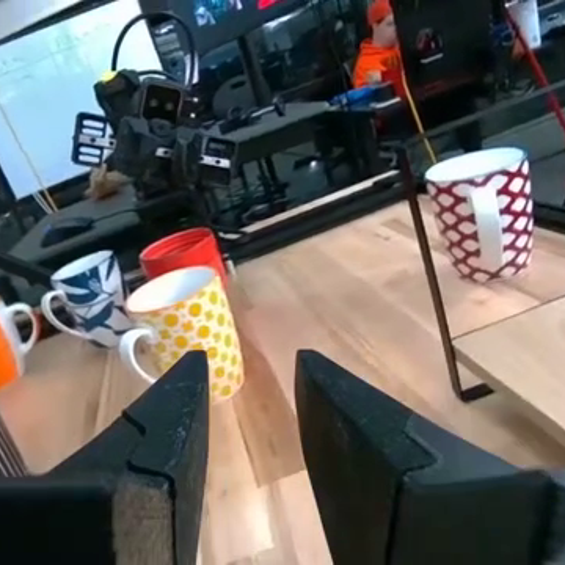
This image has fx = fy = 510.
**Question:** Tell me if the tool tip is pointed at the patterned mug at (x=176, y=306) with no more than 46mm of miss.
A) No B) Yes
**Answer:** A) No

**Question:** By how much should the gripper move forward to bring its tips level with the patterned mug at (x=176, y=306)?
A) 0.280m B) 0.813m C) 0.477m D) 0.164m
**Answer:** A) 0.280m

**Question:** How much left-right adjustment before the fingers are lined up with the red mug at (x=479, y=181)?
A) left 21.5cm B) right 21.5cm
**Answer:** B) right 21.5cm

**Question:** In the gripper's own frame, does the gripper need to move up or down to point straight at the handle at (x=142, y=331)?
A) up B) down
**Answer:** B) down

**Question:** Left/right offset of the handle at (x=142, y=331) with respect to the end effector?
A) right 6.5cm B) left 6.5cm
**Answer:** B) left 6.5cm

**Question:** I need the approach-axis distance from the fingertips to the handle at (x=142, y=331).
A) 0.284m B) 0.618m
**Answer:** A) 0.284m

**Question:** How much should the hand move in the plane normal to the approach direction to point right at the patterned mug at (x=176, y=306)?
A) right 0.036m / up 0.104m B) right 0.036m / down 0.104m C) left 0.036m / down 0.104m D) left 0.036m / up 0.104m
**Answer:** C) left 0.036m / down 0.104m

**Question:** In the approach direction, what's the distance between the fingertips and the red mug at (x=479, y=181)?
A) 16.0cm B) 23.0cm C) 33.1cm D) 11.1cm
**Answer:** C) 33.1cm

